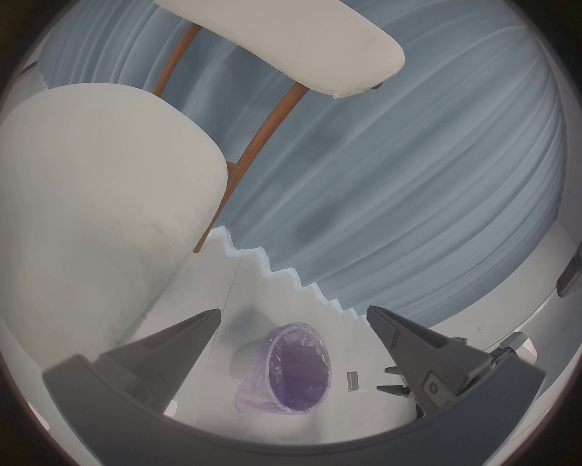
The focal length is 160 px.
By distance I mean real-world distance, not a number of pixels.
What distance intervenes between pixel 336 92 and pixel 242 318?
0.670 m

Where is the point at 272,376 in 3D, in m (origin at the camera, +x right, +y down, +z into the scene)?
(-0.040, 0.309, 0.262)

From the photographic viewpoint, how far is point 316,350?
0.374 meters

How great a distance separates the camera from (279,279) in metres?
0.776

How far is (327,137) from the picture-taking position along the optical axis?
37.5cm

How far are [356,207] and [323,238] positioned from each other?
16.5 centimetres

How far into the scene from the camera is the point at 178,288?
0.424m

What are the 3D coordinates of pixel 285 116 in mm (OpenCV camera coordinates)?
(-10, -203, 233)

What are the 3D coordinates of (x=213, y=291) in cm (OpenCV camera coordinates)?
(-28.1, 20.9, 51.0)

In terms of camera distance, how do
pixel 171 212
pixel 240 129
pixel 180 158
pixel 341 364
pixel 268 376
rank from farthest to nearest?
pixel 341 364 > pixel 240 129 > pixel 268 376 > pixel 180 158 > pixel 171 212

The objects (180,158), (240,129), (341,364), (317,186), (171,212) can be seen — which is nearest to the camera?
(171,212)

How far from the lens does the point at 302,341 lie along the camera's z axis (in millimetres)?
377

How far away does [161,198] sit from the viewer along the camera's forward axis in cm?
11.2

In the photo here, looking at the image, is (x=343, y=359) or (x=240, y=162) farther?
(x=343, y=359)

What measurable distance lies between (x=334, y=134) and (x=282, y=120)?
195 mm

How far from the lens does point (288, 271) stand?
84.4 cm

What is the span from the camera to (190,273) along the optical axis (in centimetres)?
48.3

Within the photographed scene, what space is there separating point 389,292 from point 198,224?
108.3 centimetres

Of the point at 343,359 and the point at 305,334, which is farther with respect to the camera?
the point at 343,359

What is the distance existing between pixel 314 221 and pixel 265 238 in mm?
230

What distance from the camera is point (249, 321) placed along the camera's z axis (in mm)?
539

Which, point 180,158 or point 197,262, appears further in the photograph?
point 197,262

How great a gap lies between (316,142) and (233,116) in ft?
0.788
